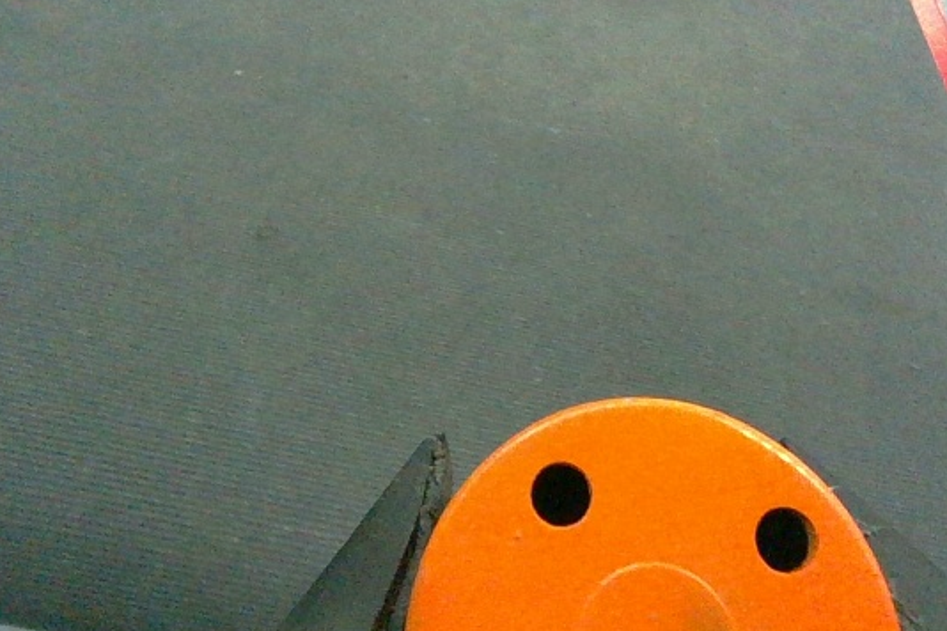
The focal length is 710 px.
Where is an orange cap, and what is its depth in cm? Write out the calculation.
Position in the image: (657, 555)
Edges: (430, 537), (864, 537)
Apparent size = 864 - 430 = 434 px
Real size ≈ 4.1 cm
Distance = focal length · real size / apparent size = 710 · 4.1 / 434 = 6.7 cm
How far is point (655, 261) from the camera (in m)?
0.34
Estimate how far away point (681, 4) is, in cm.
51.2
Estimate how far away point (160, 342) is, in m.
0.27
